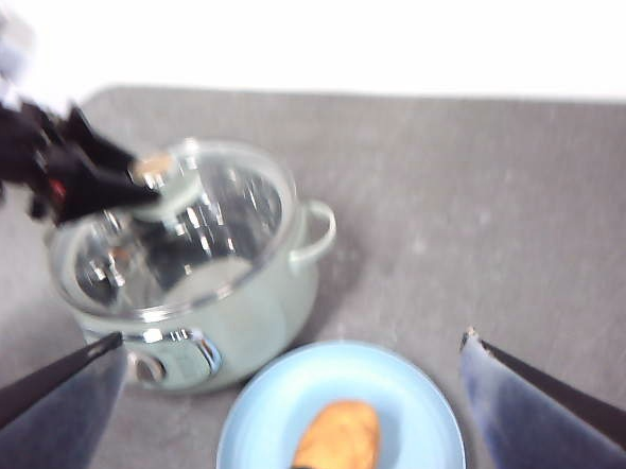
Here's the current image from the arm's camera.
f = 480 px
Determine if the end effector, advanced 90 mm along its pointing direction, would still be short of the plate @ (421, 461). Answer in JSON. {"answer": true}
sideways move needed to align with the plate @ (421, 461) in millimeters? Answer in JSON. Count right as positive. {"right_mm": 104}
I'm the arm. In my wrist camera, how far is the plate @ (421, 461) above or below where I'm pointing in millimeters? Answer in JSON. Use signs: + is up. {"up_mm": -228}
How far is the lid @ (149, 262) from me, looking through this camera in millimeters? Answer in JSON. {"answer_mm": 526}
